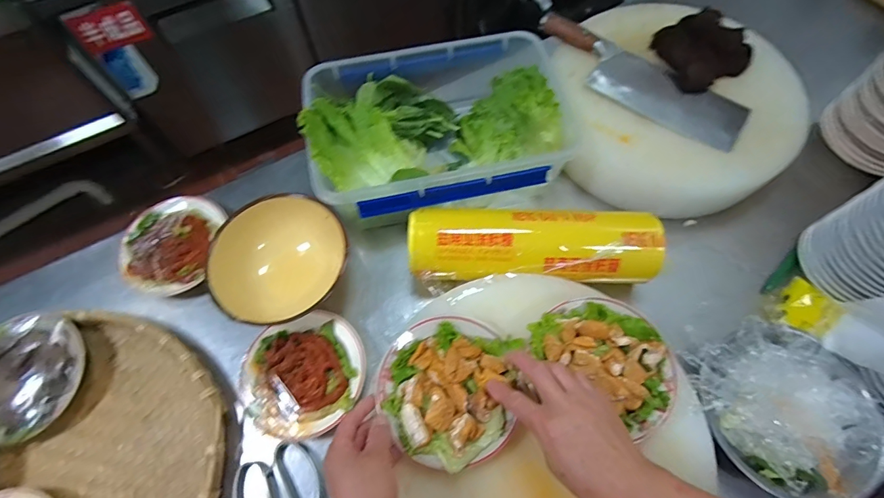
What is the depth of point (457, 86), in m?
0.560
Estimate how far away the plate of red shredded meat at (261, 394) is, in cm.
53.1
